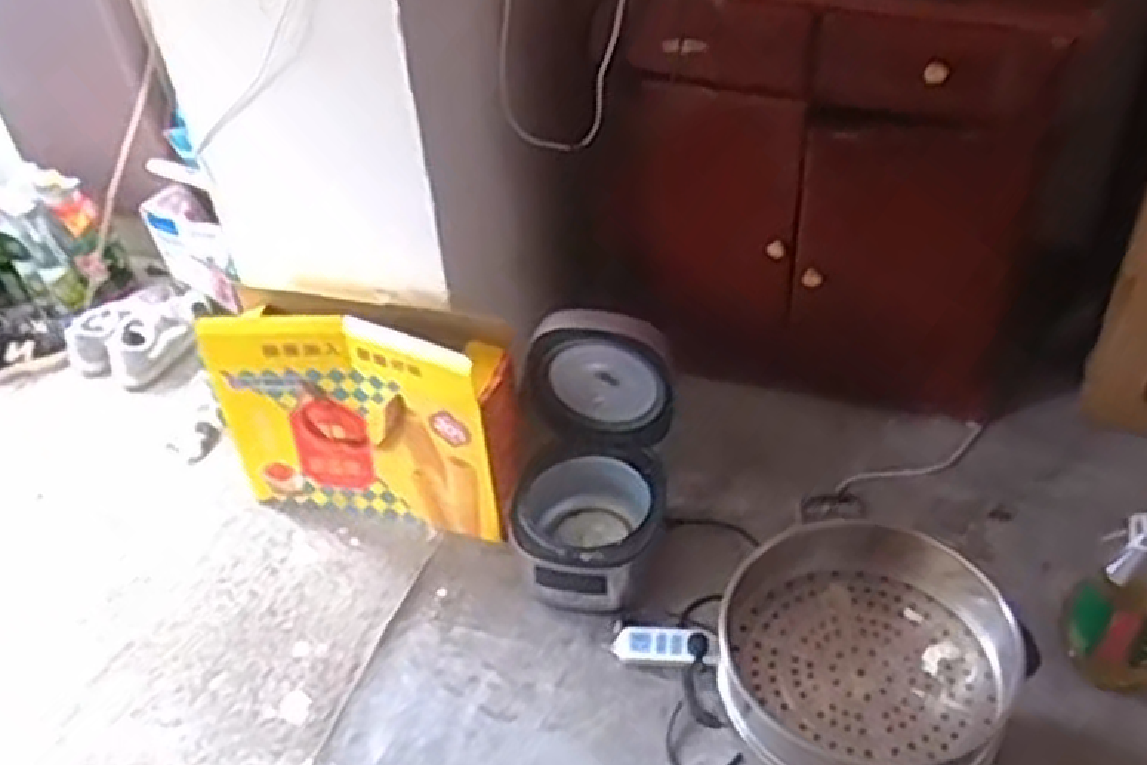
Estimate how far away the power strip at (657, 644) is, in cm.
168.6
